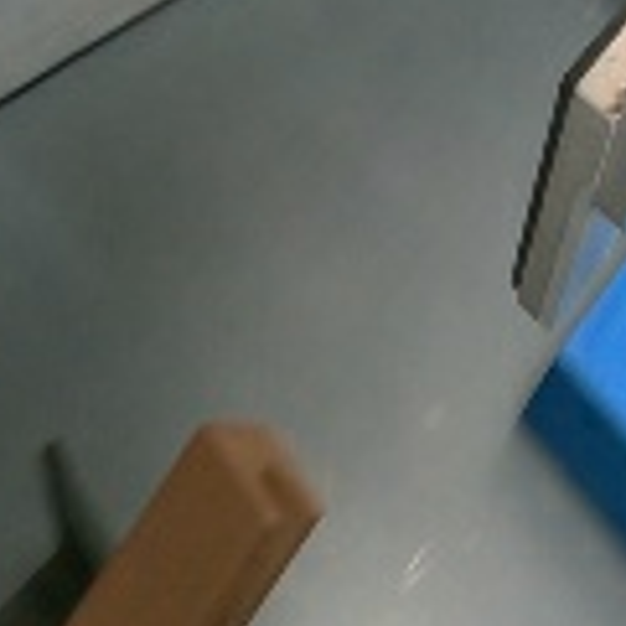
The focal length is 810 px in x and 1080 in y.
(1) For this image, is the camera closer to the spot at pixel x=116, y=287 or not, when compared with the spot at pixel x=483, y=90?
Solution: Yes
(2) For this image, is the camera closer to the spot at pixel x=80, y=157 or not, when compared with the spot at pixel x=571, y=613?
Solution: No
(3) For this image, is the camera closer to the spot at pixel x=116, y=406 or not, when compared with the spot at pixel x=152, y=95?
Solution: Yes
(4) Please report the distance between the lens and the spot at pixel x=214, y=281. Give it in metres. Number only.
Solution: 0.387
(5) Judging from the image, how far is the spot at pixel x=214, y=281 from the spot at pixel x=116, y=406? Give it in metres. Number only.
Solution: 0.065
(6) Judging from the image, how far is the spot at pixel x=80, y=157 from the spot at pixel x=116, y=287? Give it in metres. Number only.
Solution: 0.062
(7) I'm wondering how far the spot at pixel x=571, y=613 is from the spot at pixel x=152, y=95. Give it in metres. Number only.
Solution: 0.279
